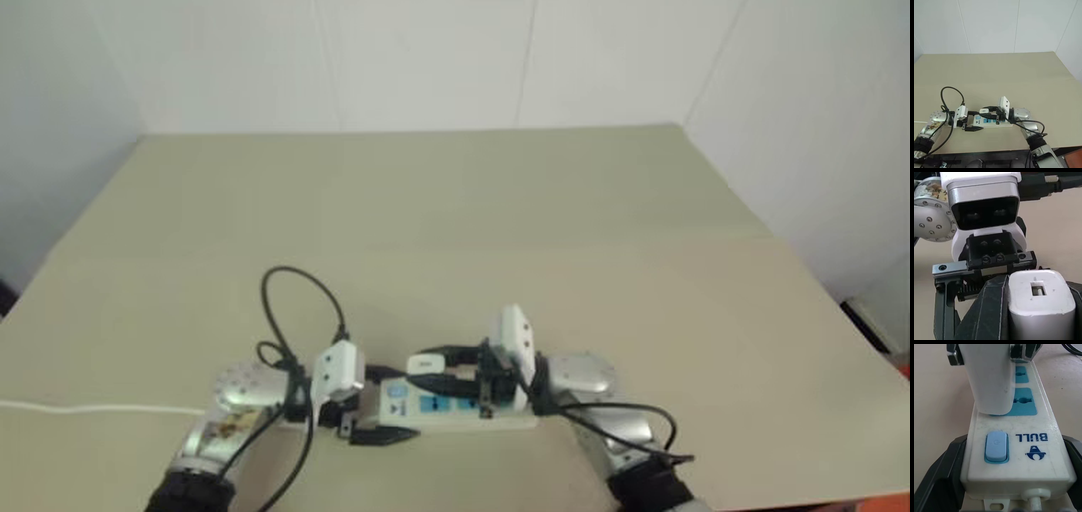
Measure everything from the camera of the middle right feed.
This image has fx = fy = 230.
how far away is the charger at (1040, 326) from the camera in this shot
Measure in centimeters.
About 6.8cm.
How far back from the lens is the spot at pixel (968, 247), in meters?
About 0.168m.
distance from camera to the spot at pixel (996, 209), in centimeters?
About 14.5cm.
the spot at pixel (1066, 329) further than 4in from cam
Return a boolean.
False
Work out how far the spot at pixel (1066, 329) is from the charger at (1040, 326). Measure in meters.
About 0.009m.
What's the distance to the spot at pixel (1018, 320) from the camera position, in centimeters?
About 6.9cm.
